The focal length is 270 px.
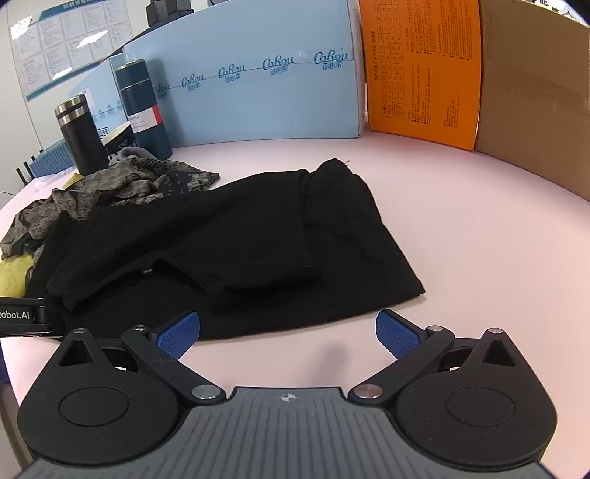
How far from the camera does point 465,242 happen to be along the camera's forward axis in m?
0.227

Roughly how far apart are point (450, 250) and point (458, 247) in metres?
0.011

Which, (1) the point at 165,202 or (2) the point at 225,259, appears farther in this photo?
(1) the point at 165,202

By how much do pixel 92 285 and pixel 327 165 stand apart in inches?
11.55

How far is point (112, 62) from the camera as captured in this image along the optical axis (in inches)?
17.85

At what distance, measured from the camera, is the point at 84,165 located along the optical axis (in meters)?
0.410

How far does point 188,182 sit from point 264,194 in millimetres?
139

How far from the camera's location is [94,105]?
0.599 m

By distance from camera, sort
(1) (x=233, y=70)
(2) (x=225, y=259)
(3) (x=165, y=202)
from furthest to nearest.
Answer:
1. (1) (x=233, y=70)
2. (3) (x=165, y=202)
3. (2) (x=225, y=259)

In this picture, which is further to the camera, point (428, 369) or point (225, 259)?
point (225, 259)

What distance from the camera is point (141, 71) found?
392mm

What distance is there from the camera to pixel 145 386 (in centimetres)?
5.5

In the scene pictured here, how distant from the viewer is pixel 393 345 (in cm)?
11.1

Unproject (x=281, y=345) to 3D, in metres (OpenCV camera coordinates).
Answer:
(-0.004, 0.065, 0.186)

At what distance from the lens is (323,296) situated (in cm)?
20.3

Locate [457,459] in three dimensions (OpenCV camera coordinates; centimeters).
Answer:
(3.1, 3.8, 3.3)

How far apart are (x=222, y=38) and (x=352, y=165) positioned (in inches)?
12.88

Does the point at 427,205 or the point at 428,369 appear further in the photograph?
the point at 427,205

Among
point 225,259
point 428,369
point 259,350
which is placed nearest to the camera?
point 428,369

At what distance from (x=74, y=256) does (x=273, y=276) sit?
252 mm

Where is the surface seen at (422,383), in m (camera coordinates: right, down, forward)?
(0.033, 0.033, 0.057)

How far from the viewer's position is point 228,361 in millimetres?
180

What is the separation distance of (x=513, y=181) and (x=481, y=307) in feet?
0.877
